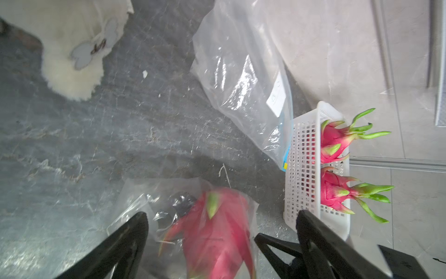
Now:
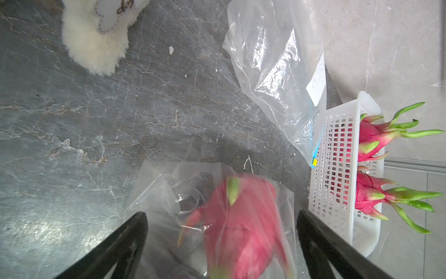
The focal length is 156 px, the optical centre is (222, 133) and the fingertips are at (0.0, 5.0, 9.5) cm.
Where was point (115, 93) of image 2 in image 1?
[92, 116]
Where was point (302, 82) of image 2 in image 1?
[262, 98]
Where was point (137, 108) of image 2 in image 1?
[113, 127]
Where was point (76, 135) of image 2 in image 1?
[54, 156]
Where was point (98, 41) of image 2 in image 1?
[75, 75]
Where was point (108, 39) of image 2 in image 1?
[84, 72]
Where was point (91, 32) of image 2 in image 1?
[68, 68]
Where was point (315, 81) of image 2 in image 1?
[274, 96]
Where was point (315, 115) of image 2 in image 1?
[279, 125]
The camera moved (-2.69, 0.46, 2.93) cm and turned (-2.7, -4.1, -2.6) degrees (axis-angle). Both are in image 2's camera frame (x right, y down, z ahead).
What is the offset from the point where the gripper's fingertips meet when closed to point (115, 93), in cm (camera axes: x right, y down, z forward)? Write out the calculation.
Same point in image 1: (92, 116)
Lens distortion: small, but non-square pixels can throw off triangulation
Depth by eye ≈ 17.2 cm
Right of the camera ≈ -11.8 cm
Down from the camera ≈ -4.1 cm
From the fingertips = (right, down, depth) - fingertips = (-11.8, -4.1, 17.2) - (0.0, 5.0, 9.5) = (-11.8, -9.1, 7.7) cm
Between the fingers? no
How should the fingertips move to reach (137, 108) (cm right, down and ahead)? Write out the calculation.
Same point in image 1: (113, 127)
Lens distortion: small
With the camera's turn undone = (113, 127) rotated by (2.7, 4.1, 2.6) degrees = (129, 116)
Shift in x = 129 - 137 = -8 px, too small to triangulate
Depth by eye ≈ 18.4 cm
Right of the camera ≈ -10.1 cm
Down from the camera ≈ -2.7 cm
From the fingertips = (right, down, depth) - fingertips = (-10.1, -2.7, 18.4) - (0.0, 5.0, 9.5) = (-10.1, -7.7, 8.9) cm
Between the fingers? no
